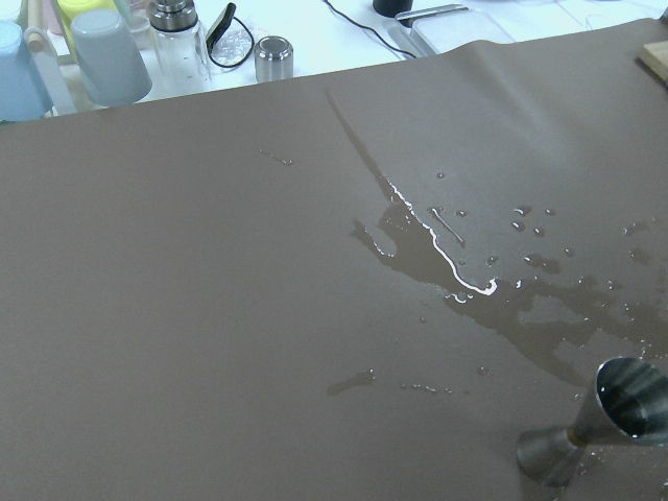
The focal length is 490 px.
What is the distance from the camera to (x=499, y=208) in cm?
47.6

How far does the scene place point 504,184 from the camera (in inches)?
19.52

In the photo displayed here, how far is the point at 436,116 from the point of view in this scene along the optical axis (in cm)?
55.0

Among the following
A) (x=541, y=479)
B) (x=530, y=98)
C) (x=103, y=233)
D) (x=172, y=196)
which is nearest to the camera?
(x=541, y=479)

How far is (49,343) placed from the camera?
367 mm

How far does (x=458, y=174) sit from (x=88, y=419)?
0.393 m

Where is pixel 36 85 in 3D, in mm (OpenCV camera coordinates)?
(-319, -180, 517)

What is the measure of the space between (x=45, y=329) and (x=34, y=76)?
0.296m

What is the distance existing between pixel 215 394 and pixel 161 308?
87 millimetres

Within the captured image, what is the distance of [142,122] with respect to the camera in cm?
51.1

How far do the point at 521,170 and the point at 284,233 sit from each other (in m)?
0.260

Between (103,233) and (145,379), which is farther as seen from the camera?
(103,233)

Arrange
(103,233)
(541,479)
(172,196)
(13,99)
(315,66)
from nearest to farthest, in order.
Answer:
1. (541,479)
2. (103,233)
3. (172,196)
4. (13,99)
5. (315,66)

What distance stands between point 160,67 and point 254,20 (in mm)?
314

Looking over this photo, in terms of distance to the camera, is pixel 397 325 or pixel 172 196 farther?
pixel 172 196

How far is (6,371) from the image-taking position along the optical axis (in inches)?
13.88

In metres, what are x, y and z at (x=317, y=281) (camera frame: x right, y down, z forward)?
(-0.014, 0.024, 0.414)

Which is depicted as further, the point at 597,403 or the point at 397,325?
the point at 397,325

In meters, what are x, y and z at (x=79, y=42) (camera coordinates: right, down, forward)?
(-0.266, -0.220, 0.504)

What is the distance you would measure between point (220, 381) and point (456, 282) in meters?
0.213

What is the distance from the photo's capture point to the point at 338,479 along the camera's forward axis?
32.6 cm

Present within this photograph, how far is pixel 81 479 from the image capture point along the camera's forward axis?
31.5 cm

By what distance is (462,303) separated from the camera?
0.412 m
